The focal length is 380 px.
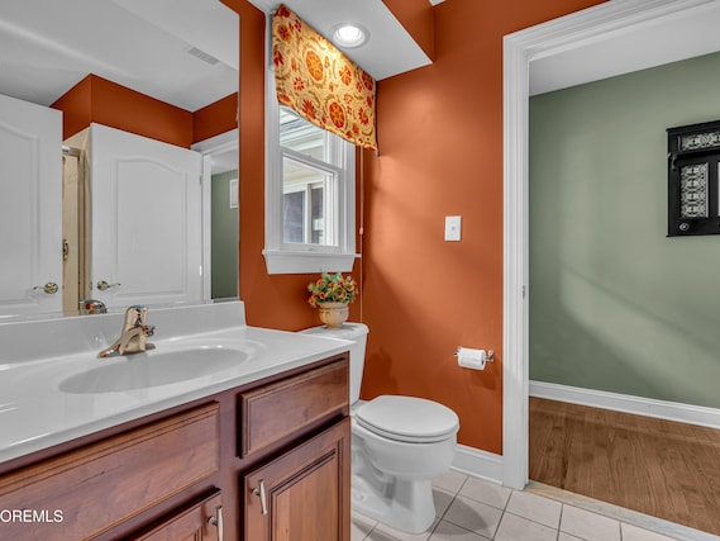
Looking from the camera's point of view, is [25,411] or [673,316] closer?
[25,411]

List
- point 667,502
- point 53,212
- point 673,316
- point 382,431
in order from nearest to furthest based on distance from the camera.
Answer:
point 53,212 → point 382,431 → point 667,502 → point 673,316

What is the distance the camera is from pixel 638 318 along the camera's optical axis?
2.73m

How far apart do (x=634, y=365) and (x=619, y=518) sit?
1.44 m

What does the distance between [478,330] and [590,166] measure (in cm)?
176

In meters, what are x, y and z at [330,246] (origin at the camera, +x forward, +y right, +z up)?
(2.12, -0.16, 0.13)

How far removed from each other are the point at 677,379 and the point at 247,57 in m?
3.16

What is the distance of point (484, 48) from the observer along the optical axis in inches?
75.5

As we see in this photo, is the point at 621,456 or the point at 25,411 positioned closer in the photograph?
the point at 25,411

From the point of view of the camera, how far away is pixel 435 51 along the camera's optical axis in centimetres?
206

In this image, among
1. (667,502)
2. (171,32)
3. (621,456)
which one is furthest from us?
(621,456)

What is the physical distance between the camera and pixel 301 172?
1967 millimetres

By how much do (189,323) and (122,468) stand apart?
0.70 meters

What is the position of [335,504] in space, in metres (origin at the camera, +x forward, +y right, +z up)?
(1.07, -0.07, -0.66)

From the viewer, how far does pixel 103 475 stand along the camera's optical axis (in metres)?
0.57

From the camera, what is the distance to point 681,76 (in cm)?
259

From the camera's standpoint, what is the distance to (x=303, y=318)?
1903 mm

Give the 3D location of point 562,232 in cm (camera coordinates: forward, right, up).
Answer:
(297, 152, 29)

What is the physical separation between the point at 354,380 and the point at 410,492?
0.52 m

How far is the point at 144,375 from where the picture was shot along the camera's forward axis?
100 centimetres

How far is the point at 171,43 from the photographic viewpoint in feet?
4.00

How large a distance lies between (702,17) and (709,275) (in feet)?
4.85

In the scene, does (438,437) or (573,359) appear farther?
(573,359)
